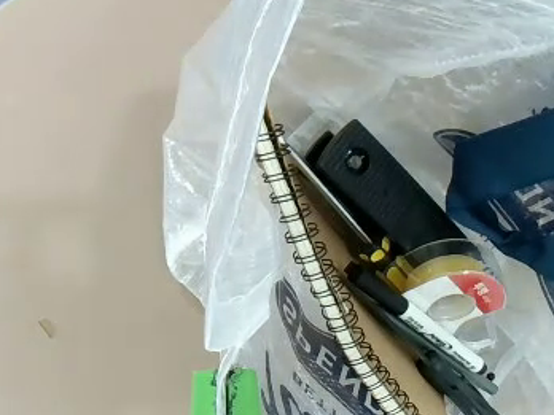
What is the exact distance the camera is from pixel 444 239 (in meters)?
0.277

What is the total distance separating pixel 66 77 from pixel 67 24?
0.113 feet

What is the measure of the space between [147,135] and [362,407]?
0.691 feet

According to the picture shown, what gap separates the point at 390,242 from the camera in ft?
0.893

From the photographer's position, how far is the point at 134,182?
339 mm

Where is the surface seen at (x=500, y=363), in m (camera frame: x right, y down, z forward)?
(0.130, 0.088, 0.308)

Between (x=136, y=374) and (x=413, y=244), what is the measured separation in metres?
0.187

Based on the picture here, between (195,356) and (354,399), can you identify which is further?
(195,356)

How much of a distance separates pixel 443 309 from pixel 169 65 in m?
0.213

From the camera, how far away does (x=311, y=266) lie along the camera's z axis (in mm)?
188

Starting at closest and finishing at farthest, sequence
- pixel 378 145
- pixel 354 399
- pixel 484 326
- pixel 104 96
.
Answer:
pixel 354 399
pixel 378 145
pixel 484 326
pixel 104 96

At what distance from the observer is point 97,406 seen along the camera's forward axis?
13.12 inches

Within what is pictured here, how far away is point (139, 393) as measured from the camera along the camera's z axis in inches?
13.31

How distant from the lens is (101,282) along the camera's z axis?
33.5 centimetres

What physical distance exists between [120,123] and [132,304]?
0.362ft

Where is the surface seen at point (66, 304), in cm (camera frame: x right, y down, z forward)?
(-12.8, 5.8, 33.1)

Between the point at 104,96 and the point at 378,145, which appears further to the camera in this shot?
the point at 104,96

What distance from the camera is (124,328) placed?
337 mm

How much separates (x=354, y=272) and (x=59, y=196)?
18.5 cm

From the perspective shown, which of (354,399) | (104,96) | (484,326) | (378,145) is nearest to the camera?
(354,399)

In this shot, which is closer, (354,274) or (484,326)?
(354,274)

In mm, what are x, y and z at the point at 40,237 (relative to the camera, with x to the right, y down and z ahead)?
(-143, 17, 328)

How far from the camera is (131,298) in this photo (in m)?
0.338
